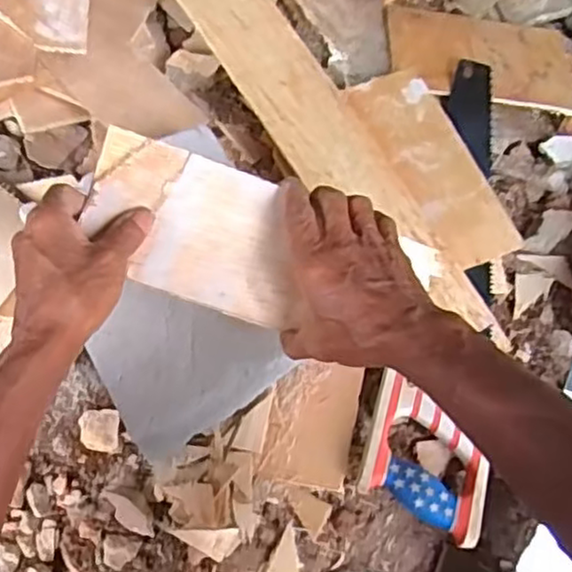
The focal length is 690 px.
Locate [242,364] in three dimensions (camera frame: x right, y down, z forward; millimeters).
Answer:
(-37, 67, 584)

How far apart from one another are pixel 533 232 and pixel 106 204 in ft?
1.615

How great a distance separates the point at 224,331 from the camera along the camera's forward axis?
0.592m

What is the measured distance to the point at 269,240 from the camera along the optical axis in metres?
0.519

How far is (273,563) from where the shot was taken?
64.0 centimetres

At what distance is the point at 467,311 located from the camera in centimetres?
69.7

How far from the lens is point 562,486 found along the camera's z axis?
36.1 centimetres

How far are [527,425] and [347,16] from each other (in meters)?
0.626

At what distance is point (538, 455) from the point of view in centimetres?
37.2

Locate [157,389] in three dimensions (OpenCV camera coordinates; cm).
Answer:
(-10.7, 8.7, 56.7)

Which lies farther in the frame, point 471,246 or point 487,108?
point 487,108

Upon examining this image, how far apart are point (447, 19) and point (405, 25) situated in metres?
0.055

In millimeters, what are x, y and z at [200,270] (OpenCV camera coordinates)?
(-63, -11, 507)

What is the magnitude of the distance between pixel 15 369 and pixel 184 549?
1.080 ft

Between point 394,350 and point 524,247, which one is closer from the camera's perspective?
point 394,350

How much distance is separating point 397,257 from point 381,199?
0.234 meters

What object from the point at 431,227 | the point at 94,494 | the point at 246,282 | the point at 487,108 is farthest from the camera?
the point at 487,108

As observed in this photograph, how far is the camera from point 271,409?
66.8 centimetres

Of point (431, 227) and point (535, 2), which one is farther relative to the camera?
point (535, 2)

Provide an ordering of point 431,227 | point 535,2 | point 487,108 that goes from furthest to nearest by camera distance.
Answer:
1. point 535,2
2. point 487,108
3. point 431,227

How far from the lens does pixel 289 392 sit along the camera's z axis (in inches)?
26.58

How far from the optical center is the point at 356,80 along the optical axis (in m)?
0.790

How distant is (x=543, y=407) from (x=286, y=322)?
0.207m
